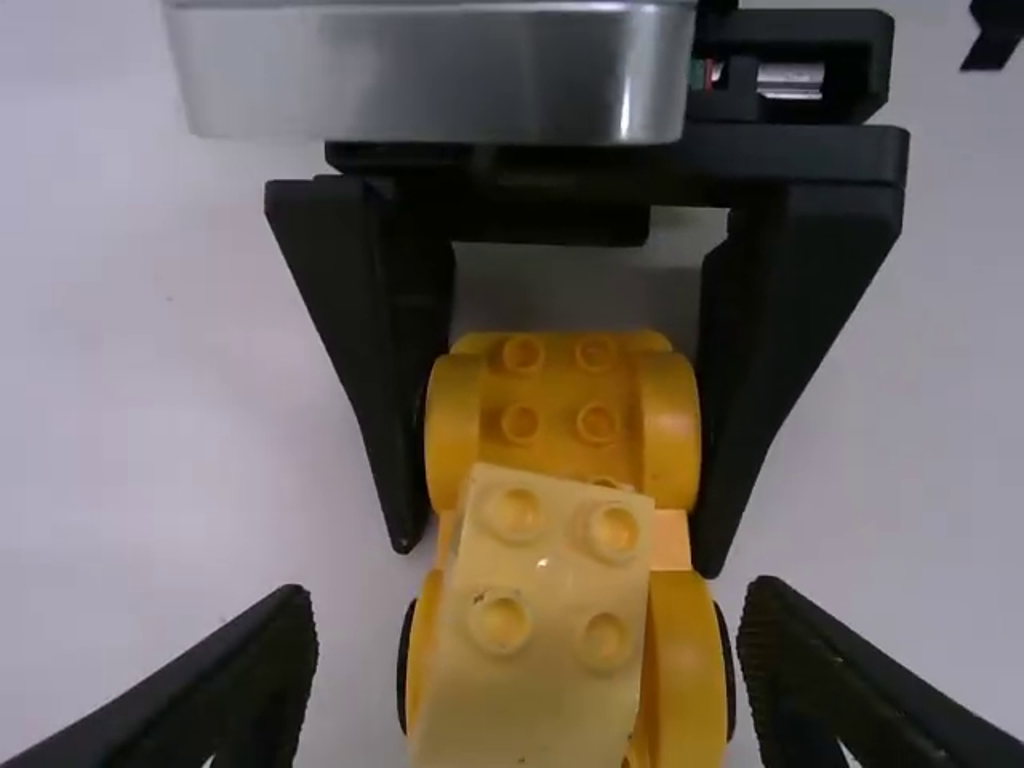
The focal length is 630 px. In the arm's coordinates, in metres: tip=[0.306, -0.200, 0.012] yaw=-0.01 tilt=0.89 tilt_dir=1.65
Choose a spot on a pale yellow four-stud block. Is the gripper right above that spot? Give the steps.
Pale yellow four-stud block: pixel (554, 615)
Where the gripper would land: (532, 619)
Gap right in the image ≈ 0.003 m
Gap up in the image ≈ 0.000 m
Image right, in the arm's axes = (cos(yaw), sin(yaw)) = (cos(-0.01), sin(-0.01)) = (1.000, -0.010)
Image up, in the arm's axes = (-sin(yaw), cos(yaw)) = (0.010, 1.000)
Move = gap right · image right + gap up · image up = 0.003 · (1.000, -0.010) + 0.000 · (0.010, 1.000) = (0.003, 0.000) m
New position = tip + move = (0.306, -0.200) + (0.003, 0.000) = (0.309, -0.200) m
Distance to move = √(0.003² + 0.000²) = 0.003 m
Lined up (within 0.02 m)? 0.003 < 0.02, so yes
